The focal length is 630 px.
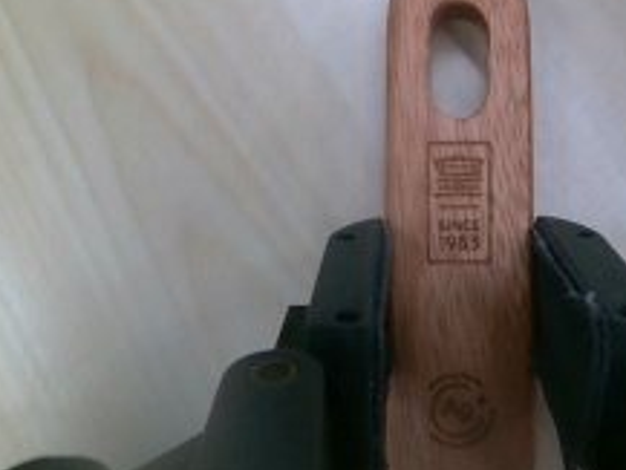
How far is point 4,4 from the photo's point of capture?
0.442ft

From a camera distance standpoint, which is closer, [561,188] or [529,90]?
[529,90]

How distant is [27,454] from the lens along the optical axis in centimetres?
12.6

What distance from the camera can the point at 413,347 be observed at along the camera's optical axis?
3.41 inches

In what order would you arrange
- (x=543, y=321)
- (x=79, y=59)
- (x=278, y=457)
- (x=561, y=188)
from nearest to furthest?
(x=278, y=457) < (x=543, y=321) < (x=561, y=188) < (x=79, y=59)

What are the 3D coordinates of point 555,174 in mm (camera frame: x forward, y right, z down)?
(110, 45, -11)

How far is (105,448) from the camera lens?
12.3 centimetres

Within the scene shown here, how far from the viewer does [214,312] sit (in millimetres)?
121

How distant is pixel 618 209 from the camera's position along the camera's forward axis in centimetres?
10.7

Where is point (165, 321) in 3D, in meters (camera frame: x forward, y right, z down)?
(0.123, -0.027, 0.016)

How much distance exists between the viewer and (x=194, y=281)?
0.12 metres

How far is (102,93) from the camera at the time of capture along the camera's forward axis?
12.9 centimetres

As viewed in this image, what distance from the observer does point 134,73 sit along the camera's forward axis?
0.13 metres

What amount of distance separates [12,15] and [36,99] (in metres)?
0.02

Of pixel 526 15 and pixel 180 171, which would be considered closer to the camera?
pixel 526 15

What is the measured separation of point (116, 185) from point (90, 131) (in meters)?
0.01

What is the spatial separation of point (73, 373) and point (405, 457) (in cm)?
6.9

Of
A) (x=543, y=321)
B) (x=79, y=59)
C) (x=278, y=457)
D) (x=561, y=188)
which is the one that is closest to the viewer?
(x=278, y=457)

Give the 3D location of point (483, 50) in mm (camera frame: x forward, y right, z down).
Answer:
(112, 31, -34)

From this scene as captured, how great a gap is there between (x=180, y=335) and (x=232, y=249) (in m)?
0.02

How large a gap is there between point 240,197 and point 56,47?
0.05m

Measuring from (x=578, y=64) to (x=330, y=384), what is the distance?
78mm
